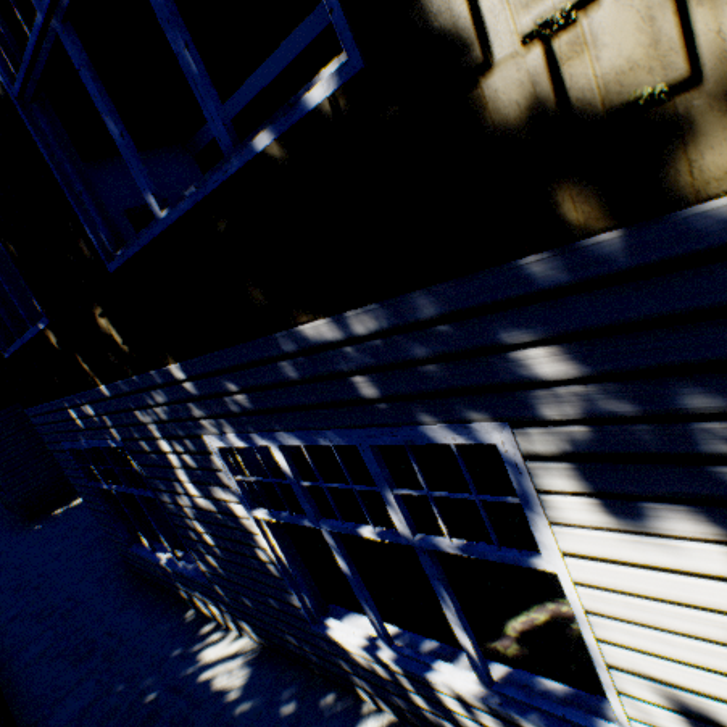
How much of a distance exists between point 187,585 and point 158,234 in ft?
18.2

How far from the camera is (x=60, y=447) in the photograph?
8214mm

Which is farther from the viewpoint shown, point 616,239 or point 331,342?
point 331,342

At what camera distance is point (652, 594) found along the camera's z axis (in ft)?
6.69

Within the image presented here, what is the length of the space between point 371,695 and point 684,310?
4.46 meters

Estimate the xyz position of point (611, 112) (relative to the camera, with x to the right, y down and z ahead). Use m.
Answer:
(0.68, -0.68, 1.38)

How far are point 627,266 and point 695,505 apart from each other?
0.88 m

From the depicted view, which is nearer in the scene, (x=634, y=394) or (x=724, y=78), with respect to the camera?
(x=724, y=78)

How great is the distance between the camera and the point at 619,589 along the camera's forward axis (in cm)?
214

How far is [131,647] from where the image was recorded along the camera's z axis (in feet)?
24.0

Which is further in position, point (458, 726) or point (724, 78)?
point (458, 726)

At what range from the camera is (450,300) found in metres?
2.02

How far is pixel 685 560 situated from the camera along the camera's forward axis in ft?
6.13

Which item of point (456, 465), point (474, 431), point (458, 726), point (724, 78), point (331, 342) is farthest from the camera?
point (456, 465)

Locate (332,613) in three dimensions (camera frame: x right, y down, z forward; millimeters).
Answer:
(-277, 2310, 4760)

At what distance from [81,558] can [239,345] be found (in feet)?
35.6

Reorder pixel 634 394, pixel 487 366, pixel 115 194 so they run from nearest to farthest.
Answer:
pixel 634 394 < pixel 487 366 < pixel 115 194

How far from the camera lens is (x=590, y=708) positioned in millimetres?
2955

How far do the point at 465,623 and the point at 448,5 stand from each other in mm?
3155

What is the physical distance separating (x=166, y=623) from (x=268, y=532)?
4294mm

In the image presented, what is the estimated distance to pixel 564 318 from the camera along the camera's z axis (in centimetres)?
174

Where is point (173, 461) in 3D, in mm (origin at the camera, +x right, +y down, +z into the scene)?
(-1844, 960, 5074)

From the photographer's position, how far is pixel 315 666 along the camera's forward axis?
17.1ft
